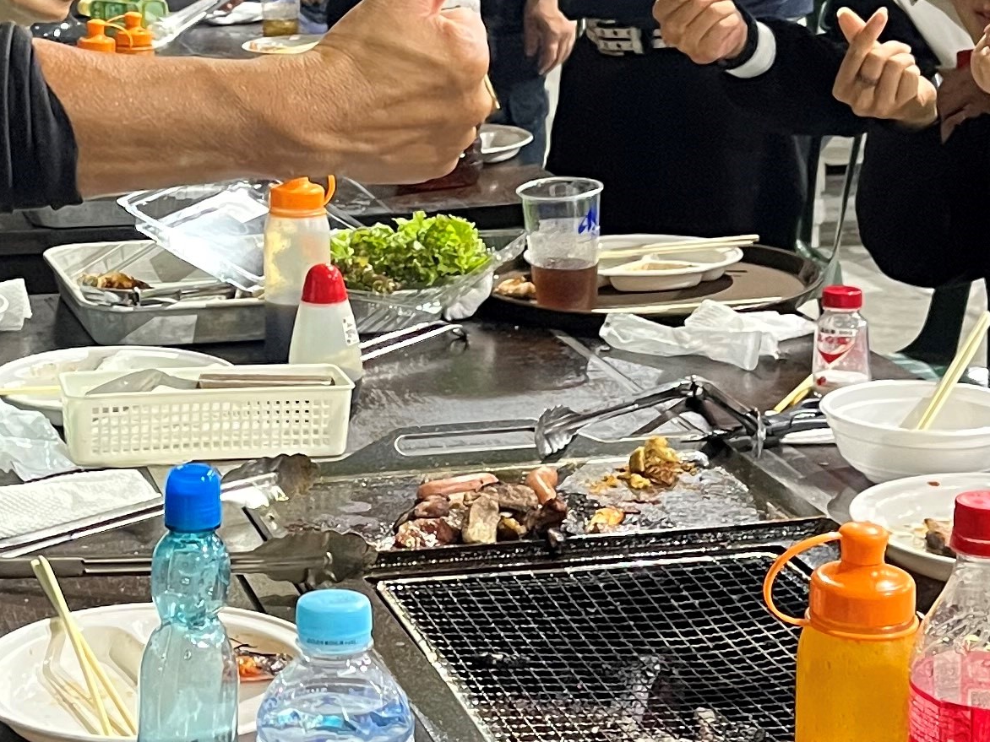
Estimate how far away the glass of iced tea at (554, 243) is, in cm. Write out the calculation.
Edges: (561, 176), (555, 309)
Actual size ≈ 17.1 cm
Size in the image = √((561 − 555)² + (309 − 176)²) = 133 px
Focal length ≈ 2300 px
Depth = focal length × actual size / size in the image = 2300 × 17.1 / 133 = 295.7 cm
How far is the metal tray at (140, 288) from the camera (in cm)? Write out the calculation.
Edges: (58, 290), (260, 296)
Actual size ≈ 24.5 cm
Size in the image = √((260 − 58)² + (296 − 290)²) = 202 px
Depth = focal length × actual size / size in the image = 2300 × 24.5 / 202 = 279.0 cm
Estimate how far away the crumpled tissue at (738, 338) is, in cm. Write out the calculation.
Edges: (686, 318), (812, 337)
Actual size ≈ 14.9 cm
Size in the image = √((812 − 686)² + (337 − 318)²) = 127 px
Depth = focal length × actual size / size in the image = 2300 × 14.9 / 127 = 269.8 cm
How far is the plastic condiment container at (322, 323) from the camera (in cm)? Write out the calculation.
Edges: (313, 264), (354, 383)
Actual size ≈ 13.8 cm
Size in the image = √((354 − 313)² + (383 − 264)²) = 126 px
Depth = focal length × actual size / size in the image = 2300 × 13.8 / 126 = 251.9 cm
